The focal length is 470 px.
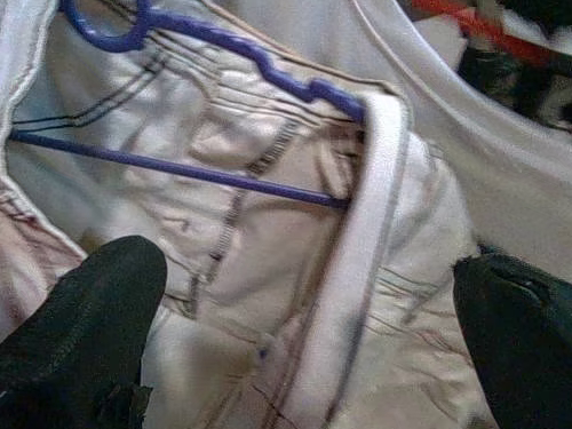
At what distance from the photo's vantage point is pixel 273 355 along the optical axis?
0.238m

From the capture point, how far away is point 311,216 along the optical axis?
0.253 m

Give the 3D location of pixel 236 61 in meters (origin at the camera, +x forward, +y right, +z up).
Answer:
(0.253, -0.027, 0.083)

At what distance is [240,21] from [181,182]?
0.104 metres

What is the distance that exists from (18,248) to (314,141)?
15.1cm

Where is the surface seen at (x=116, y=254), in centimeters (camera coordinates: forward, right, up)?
(8.6, -3.2, -0.7)

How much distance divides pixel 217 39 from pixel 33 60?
7.4cm

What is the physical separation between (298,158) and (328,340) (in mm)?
95

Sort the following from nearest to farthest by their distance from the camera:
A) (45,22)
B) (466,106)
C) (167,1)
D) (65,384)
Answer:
(65,384) < (45,22) < (167,1) < (466,106)

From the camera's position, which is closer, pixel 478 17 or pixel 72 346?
pixel 72 346

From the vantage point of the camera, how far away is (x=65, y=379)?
6.1 cm

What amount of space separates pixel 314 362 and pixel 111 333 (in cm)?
15.8

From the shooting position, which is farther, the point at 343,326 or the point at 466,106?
the point at 466,106

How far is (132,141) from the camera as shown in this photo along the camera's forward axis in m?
0.265

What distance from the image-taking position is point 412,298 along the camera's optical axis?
0.836 ft

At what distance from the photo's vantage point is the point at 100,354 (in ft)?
0.228

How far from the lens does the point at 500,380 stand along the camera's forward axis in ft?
0.271

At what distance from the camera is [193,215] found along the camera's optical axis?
30.8 centimetres

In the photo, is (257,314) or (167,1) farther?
(257,314)

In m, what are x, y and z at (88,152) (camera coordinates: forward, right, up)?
(0.252, -0.108, 0.034)

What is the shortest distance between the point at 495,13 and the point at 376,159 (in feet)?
0.722

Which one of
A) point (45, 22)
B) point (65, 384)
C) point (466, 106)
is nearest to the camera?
point (65, 384)

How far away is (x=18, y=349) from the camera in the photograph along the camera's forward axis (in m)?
0.062
